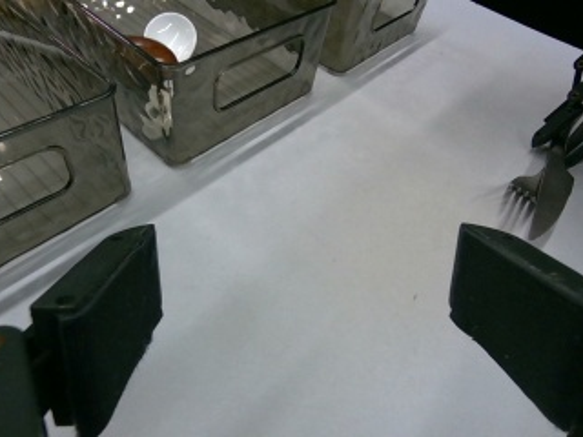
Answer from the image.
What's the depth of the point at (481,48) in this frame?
44.3 centimetres
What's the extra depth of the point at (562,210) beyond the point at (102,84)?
9.3 centimetres
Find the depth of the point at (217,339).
19.8 centimetres
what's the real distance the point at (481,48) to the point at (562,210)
24.3 centimetres
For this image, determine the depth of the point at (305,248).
24.1 centimetres
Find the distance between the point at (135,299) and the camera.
8.1 centimetres
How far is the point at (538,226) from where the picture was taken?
28.1 centimetres
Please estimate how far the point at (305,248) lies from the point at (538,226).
16.8 centimetres
